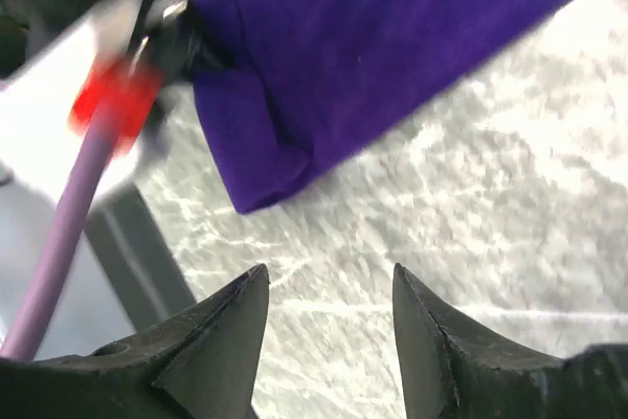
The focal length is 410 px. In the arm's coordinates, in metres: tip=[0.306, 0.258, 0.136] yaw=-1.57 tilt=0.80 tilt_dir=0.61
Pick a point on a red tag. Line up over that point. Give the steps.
Red tag: pixel (110, 94)
Where the gripper would land: (439, 212)
Gap right in the image ≈ -0.063 m
Gap up in the image ≈ 0.064 m
Image right, in the arm's axes = (cos(yaw), sin(yaw)) = (cos(-1.57), sin(-1.57)) = (0.001, -1.000)
Image up, in the arm's axes = (-sin(yaw), cos(yaw)) = (1.000, 0.001)
Move = gap right × image right + gap up × image up = -0.063 × (0.001, -1.000) + 0.064 × (1.000, 0.001) = (0.064, 0.063) m
Target = tip + move = (0.306, 0.258) + (0.064, 0.063) = (0.370, 0.321) m
Distance to move = √(0.064² + 0.063²) = 0.090 m
Lined up to begin with (within 0.02 m)? 0.090 ≥ 0.02, so no
